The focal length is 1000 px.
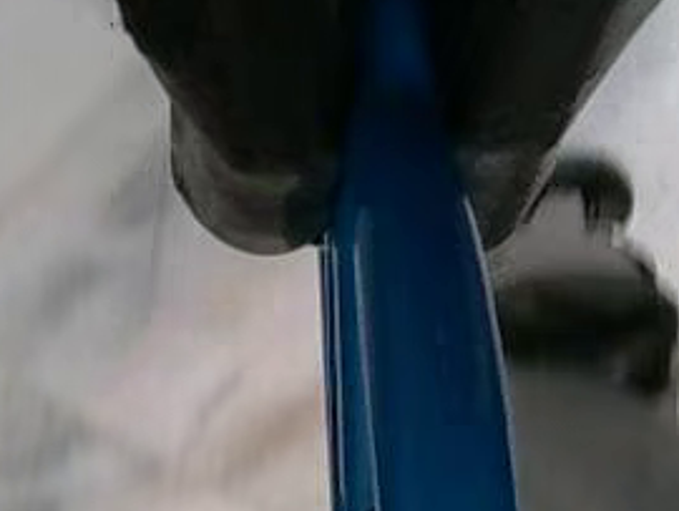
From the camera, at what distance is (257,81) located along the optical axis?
0.069 metres

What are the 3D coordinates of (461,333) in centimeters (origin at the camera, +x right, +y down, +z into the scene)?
(0.8, 0.5, 6.7)

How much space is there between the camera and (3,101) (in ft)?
2.225

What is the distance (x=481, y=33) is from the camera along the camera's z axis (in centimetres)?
6.8

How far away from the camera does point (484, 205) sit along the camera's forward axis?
0.083 m

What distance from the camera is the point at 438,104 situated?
0.072 m

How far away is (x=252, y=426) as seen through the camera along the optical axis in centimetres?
76.6

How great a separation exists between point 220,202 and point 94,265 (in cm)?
65.3

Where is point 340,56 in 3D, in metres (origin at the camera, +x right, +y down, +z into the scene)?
(0.000, -0.014, 0.069)

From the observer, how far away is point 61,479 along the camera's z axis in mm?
763

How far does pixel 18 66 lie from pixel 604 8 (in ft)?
2.167

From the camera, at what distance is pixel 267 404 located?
76.1 cm

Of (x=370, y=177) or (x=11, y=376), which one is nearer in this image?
(x=370, y=177)

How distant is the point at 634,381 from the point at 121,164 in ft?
1.499

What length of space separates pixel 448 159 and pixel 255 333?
68.0 cm

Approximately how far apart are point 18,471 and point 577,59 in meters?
0.759

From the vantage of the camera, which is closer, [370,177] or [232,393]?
[370,177]

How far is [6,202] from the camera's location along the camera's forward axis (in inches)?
27.41

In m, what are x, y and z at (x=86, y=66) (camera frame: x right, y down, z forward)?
(-0.172, -0.128, 0.678)
